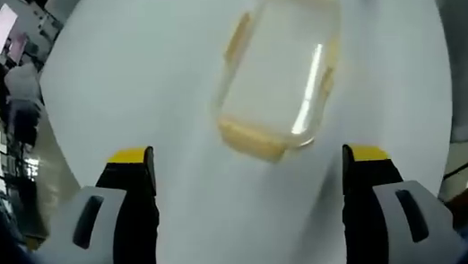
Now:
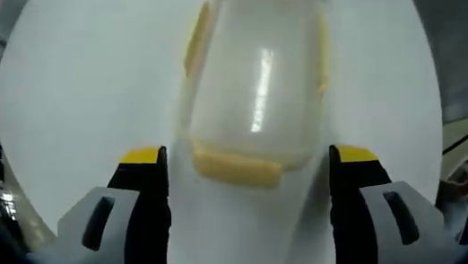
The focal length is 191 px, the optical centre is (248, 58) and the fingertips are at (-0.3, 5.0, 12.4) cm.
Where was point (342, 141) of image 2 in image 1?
[356, 142]
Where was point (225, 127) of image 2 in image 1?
[251, 108]
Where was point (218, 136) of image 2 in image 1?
[243, 114]
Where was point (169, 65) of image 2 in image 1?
[210, 62]
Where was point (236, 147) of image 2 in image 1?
[254, 124]
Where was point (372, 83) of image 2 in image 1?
[386, 92]
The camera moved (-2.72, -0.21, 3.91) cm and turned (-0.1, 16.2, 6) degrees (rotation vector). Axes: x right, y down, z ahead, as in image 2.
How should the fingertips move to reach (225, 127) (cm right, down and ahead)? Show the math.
In image 1: (251, 108)
Lens distortion: small
Without the rotation = (251, 108) rotated by (0.1, -16.2, -6) degrees = (201, 112)
Shift in x = 201 - 225 = -24 px
Pixels from centre = 201 - 248 = -47 px
Depth = (focal length · move right - pixels from centre · move ahead) / shift = (191 · (-2.72) - (-47) · 3.91) / (-24) = (-519.52 - (-183.77)) / (-24) = -335.75 / (-24) = 14.0 cm
Right of the camera ≈ -1.8 cm
Down from the camera ≈ 5.4 cm
Offset = (right, down, depth) - fingertips = (-1.8, 5.4, 14.0) - (-0.3, 5.0, 12.4) = (-1.5, 0.4, 1.6) cm
Between the fingers? no
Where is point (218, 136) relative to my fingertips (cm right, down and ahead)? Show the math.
In image 1: (243, 114)
Lens distortion: too large to triangulate
Estimated depth ≈ 13.9 cm
Right of the camera ≈ -2.4 cm
Down from the camera ≈ 6.1 cm
Offset = (right, down, depth) - fingertips = (-2.4, 6.1, 13.9) - (-0.3, 5.0, 12.4) = (-2.1, 1.1, 1.5) cm
Between the fingers? maybe
